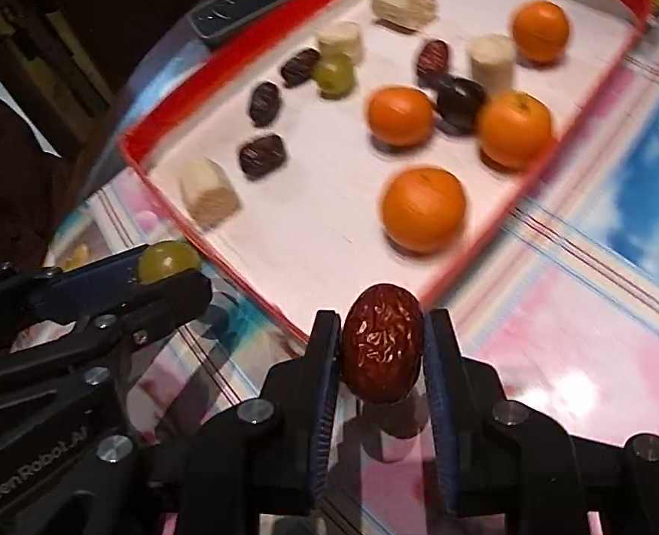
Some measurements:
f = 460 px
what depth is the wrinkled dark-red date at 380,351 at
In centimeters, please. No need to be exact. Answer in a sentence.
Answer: The camera is separated from the wrinkled dark-red date at 380,351 by 11 cm.
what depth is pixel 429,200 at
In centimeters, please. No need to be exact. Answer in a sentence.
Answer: The camera is separated from pixel 429,200 by 17 cm.
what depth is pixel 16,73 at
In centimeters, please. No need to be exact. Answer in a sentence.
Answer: The camera is separated from pixel 16,73 by 97 cm.
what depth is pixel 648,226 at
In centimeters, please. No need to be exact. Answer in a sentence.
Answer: The camera is separated from pixel 648,226 by 17 cm.
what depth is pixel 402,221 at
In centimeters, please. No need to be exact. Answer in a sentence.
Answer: The camera is separated from pixel 402,221 by 18 cm.
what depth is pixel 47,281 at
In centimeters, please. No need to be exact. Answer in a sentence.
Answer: The camera is separated from pixel 47,281 by 15 cm.
